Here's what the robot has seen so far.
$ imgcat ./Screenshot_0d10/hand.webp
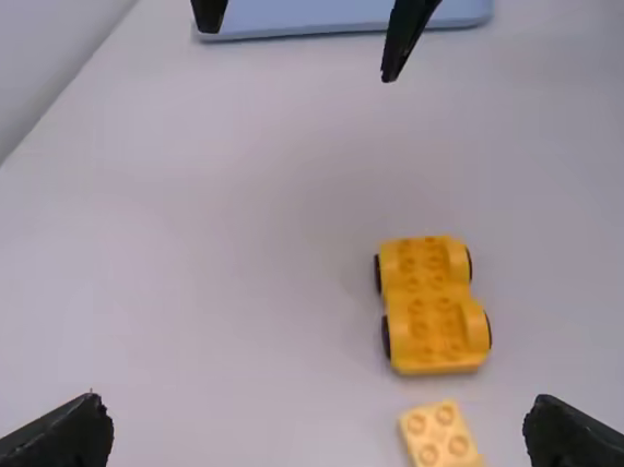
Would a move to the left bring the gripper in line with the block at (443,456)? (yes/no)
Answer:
no
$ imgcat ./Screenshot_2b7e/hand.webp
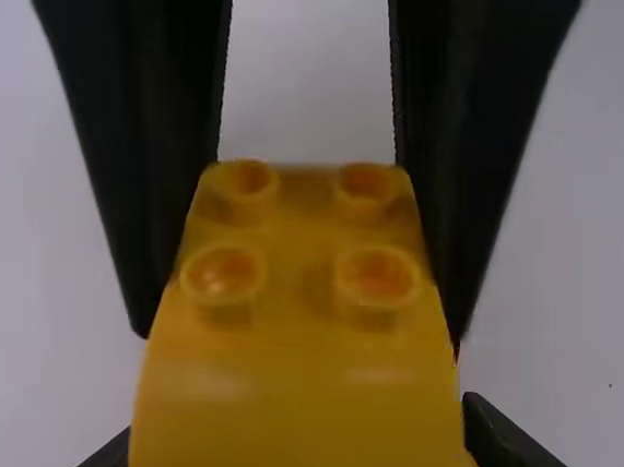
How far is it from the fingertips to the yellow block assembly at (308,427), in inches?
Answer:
~1.8 in
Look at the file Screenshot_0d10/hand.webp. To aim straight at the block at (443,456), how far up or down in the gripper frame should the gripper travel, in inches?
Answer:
down by 4.1 in
